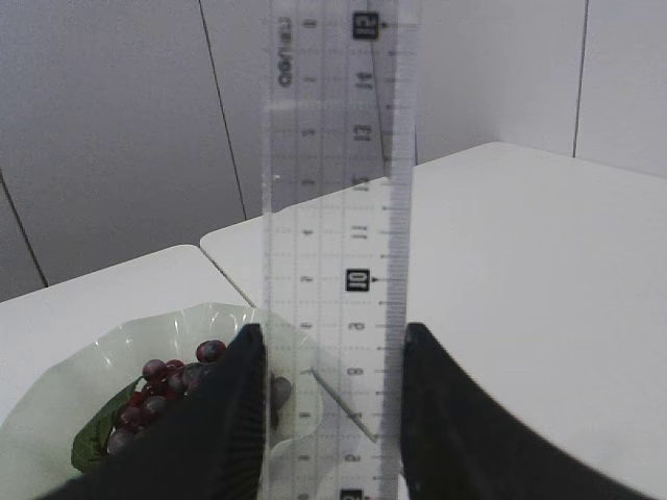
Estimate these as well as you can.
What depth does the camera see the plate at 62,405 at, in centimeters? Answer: 38 centimeters
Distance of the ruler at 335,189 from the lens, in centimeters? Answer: 11 centimeters
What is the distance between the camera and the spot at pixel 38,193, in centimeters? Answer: 89 centimeters
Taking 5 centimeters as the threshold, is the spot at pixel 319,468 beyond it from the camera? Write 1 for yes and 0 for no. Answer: 1
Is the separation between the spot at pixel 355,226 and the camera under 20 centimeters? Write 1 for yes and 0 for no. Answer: 1
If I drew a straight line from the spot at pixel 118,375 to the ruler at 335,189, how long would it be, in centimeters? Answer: 38 centimeters
